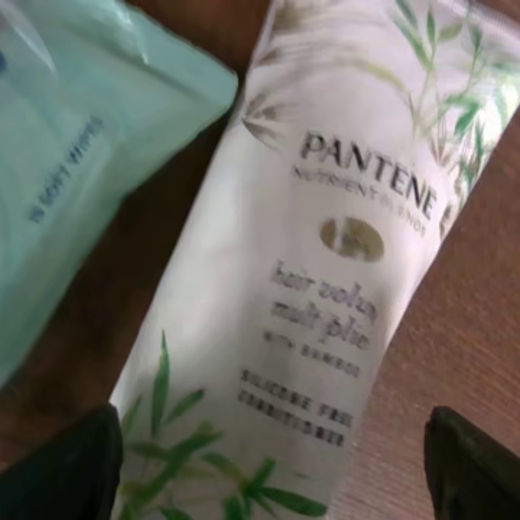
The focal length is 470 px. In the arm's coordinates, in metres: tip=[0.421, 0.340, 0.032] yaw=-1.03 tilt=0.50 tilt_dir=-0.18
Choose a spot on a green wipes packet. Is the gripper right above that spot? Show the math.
Green wipes packet: at (5, 107)
Spot straight below the gripper: (270, 430)
Offset right in the picture ≈ -0.046 m
Offset up in the picture ≈ 0.059 m
Picture right, in the arm's axes = (cos(yaw), sin(yaw)) = (cos(-1.03), sin(-1.03)) = (0.515, -0.857)
Picture up, in the arm's axes = (-sin(yaw), cos(yaw)) = (0.857, 0.515)
Move = offset right × picture right + offset up × picture up = -0.046 × (0.515, -0.857) + 0.059 × (0.857, 0.515) = (0.027, 0.070) m
Goal = tip + move = (0.421, 0.340) + (0.027, 0.070) = (0.448, 0.410) m
Distance to move = √(0.027² + 0.070²) = 0.075 m
Lined up (within 0.02 m)? 0.075 ≥ 0.02, so no
